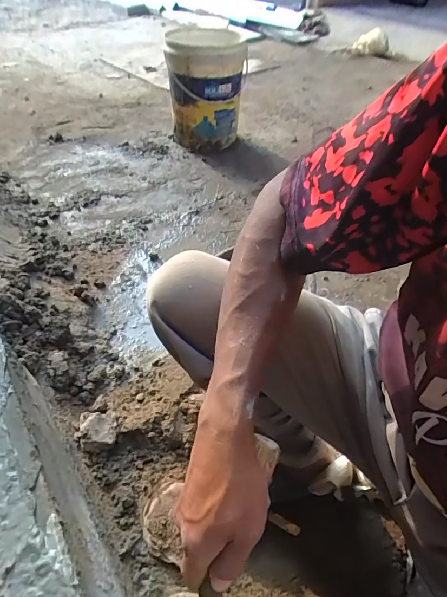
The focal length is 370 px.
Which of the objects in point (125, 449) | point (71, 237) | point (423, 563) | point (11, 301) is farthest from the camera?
point (71, 237)

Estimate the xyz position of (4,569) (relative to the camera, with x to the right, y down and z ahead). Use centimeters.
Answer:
(-21.7, 26.8, 36.6)

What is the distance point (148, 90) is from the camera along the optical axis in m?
2.110

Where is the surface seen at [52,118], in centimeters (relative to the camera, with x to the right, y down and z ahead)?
(-82.7, -87.2, 178.8)

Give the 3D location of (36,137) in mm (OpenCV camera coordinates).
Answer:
(-815, -699, 1609)

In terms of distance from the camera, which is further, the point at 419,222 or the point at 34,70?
the point at 34,70

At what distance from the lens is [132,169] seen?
143.7 centimetres

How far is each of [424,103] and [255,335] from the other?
0.190m

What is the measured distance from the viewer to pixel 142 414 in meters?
0.714

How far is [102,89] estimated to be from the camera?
208.4cm

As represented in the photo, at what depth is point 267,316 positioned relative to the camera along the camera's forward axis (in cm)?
30.7

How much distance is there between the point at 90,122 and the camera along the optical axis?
5.752 ft

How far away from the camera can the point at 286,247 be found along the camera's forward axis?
0.304m

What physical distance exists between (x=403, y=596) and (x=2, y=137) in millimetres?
2009

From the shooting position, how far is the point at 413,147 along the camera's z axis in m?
0.222

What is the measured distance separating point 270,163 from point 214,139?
0.874 ft

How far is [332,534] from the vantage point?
585 mm

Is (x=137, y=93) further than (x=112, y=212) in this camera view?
Yes

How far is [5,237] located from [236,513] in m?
1.038

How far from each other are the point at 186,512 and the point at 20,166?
1557mm

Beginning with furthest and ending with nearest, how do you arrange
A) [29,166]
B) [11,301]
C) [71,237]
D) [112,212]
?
[29,166], [112,212], [71,237], [11,301]

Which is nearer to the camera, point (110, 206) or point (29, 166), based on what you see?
point (110, 206)

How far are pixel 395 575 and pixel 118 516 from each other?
0.435 meters
